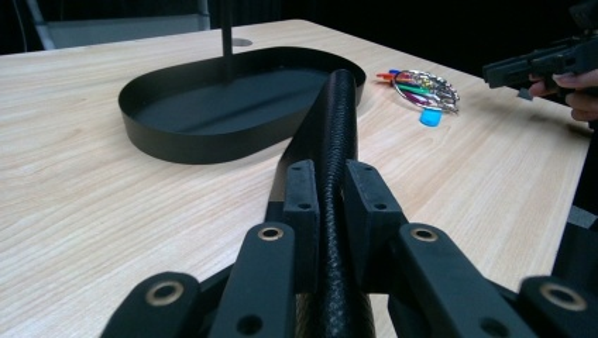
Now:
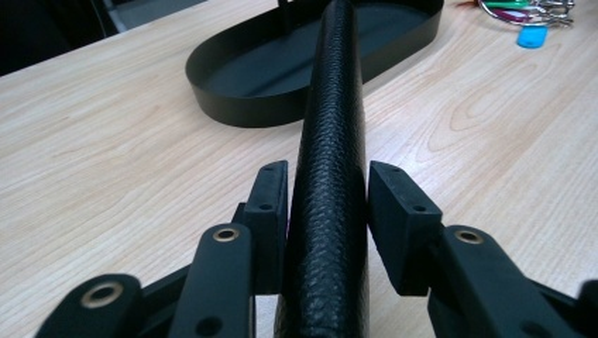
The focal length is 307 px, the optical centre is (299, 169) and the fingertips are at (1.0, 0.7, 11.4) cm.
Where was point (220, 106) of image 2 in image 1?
[151, 138]
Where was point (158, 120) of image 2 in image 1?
[77, 144]
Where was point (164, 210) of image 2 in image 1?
[66, 239]
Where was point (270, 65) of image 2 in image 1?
[208, 107]
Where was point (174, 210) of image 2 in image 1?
[78, 240]
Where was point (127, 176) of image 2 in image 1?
[26, 199]
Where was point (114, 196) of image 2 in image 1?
[5, 220]
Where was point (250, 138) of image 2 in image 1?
[177, 173]
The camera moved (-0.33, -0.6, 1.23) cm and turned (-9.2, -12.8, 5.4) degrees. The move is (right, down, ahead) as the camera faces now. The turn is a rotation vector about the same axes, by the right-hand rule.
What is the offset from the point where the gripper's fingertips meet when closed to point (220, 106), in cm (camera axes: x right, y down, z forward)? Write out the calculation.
Same point in image 1: (151, 138)
Lens distortion: small
Without the rotation = (151, 138) rotated by (9.2, 12.8, -5.4) degrees = (222, 102)
Parallax in y = 102 − 106 = -4 px, too small to triangulate
Depth by eye ≈ 25.4 cm
Right of the camera = (x − centre x) × depth / focal length = (220 − 299) × 25.4 / 307 = -6.5 cm
Down from the camera = (y − centre y) × depth / focal length = (106 − 169) × 25.4 / 307 = -5.2 cm
Offset = (right, down, depth) − fingertips = (-6.5, -5.2, 25.4) − (1.0, 0.7, 11.4) = (-7.5, -5.9, 14.0) cm
Between the fingers? no
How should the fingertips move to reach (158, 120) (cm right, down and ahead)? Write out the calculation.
Same point in image 1: (77, 144)
Lens distortion: small
Without the rotation = (77, 144) rotated by (9.2, 12.8, -5.4) degrees = (162, 115)
Parallax in y = 115 − 120 = -5 px, too small to triangulate
Depth by eye ≈ 28.4 cm
Right of the camera = (x − centre x) × depth / focal length = (158 − 299) × 28.4 / 307 = -13.0 cm
Down from the camera = (y − centre y) × depth / focal length = (120 − 169) × 28.4 / 307 = -4.5 cm
Offset = (right, down, depth) − fingertips = (-13.0, -4.5, 28.4) − (1.0, 0.7, 11.4) = (-14.0, -5.2, 17.0) cm
Between the fingers? no
